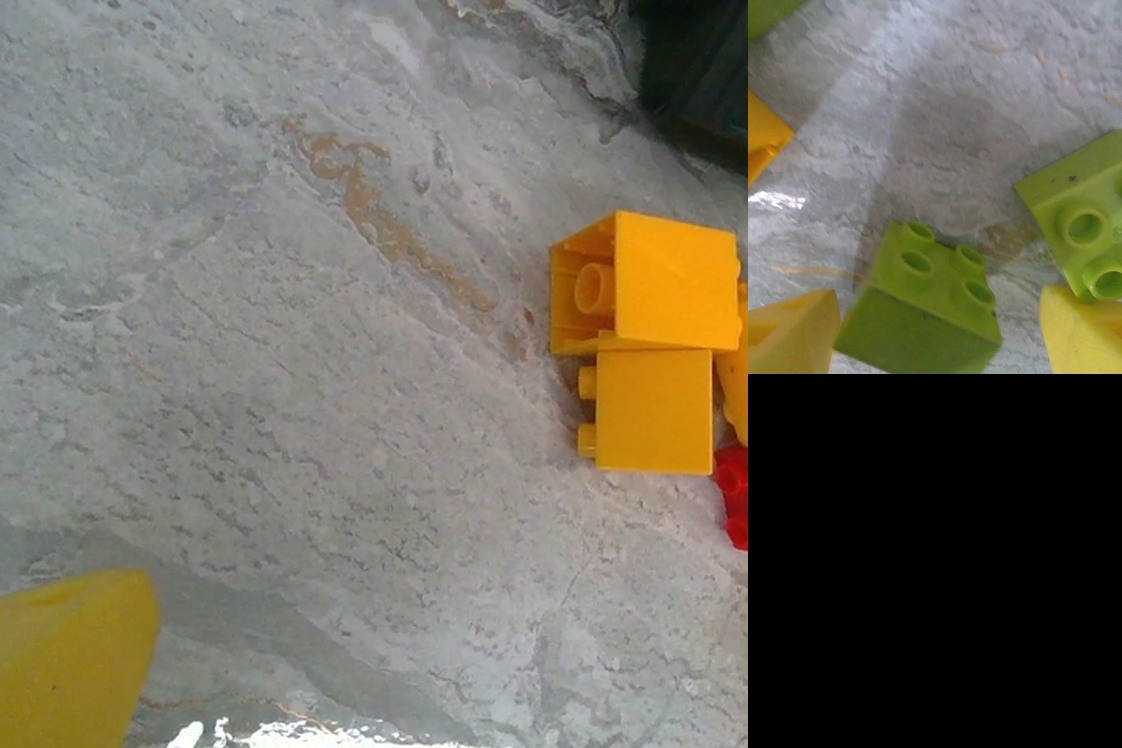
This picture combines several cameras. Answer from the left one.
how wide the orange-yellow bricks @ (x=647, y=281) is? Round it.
3 centimetres
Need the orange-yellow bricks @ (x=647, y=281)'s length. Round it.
5 centimetres
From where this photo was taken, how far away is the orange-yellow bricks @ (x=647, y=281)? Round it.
15 centimetres
